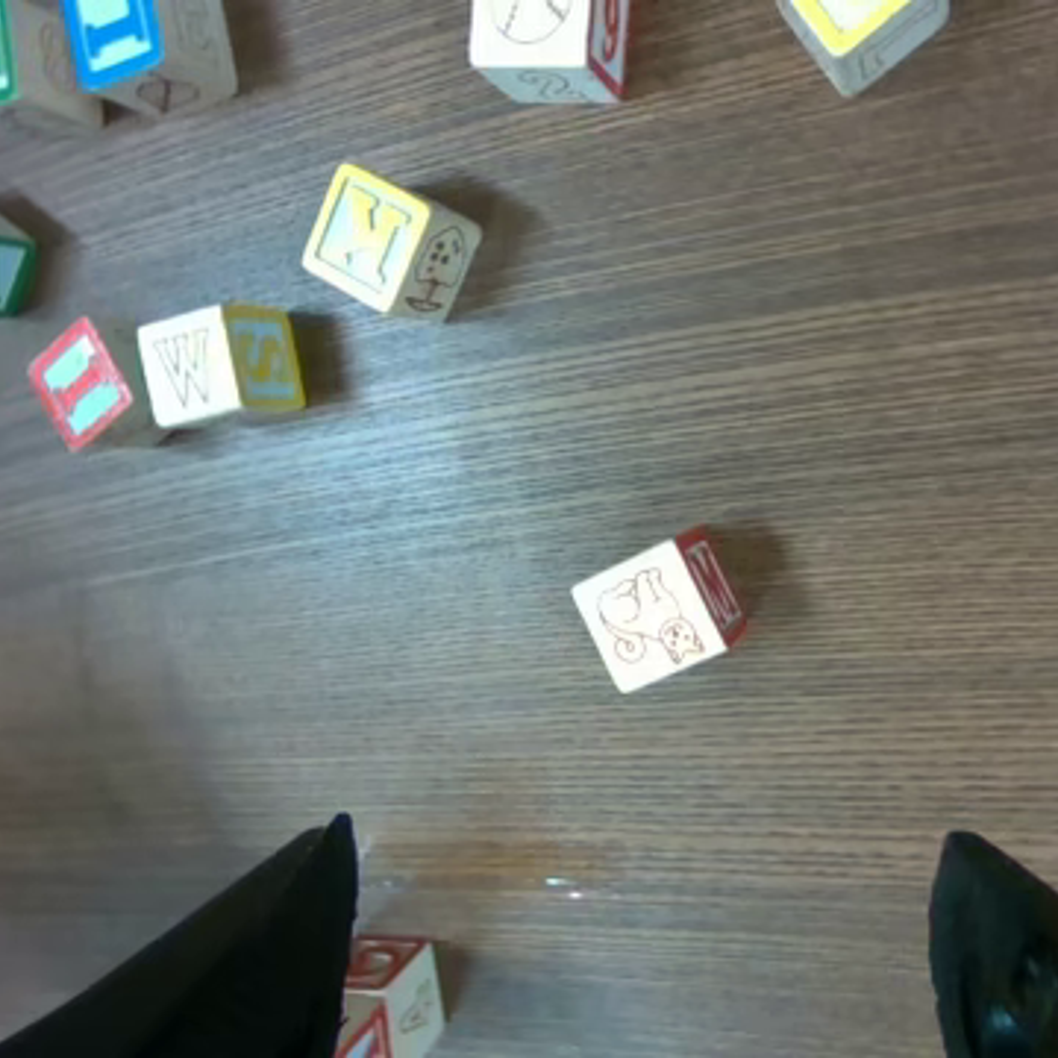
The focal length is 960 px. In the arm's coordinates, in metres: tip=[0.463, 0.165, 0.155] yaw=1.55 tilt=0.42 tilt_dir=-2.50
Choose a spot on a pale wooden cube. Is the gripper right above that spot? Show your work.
Pale wooden cube: at (545, 42)
Spot straight below the gripper: (811, 599)
Offset right in the image ~ -0.062 m
Offset up in the image ~ 0.137 m
Image right, in the arm's axes = (cos(yaw), sin(yaw)) = (cos(1.55), sin(1.55)) = (0.021, 1.000)
Image up, in the arm's axes = (-sin(yaw), cos(yaw)) = (-1.000, 0.021)
Move = offset right * image right + offset up * image up = -0.062 * (0.021, 1.000) + 0.137 * (-1.000, 0.021) = (-0.138, -0.059) m
Goal = tip + move = (0.463, 0.165) + (-0.138, -0.059) = (0.325, 0.106) m
Distance to move = sqrt((-0.138)**2 + (-0.059)**2) = 0.150 m
Lined up (within 0.02 m)? 0.150 >= 0.02, so no
